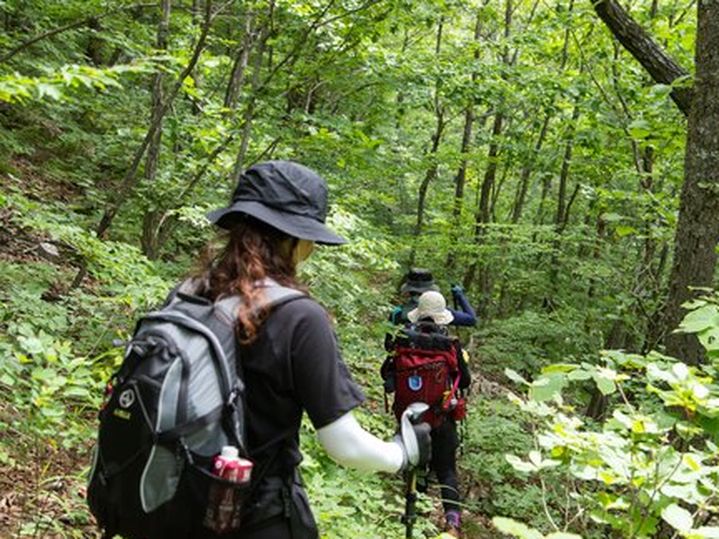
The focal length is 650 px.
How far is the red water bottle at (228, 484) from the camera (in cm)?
168.9
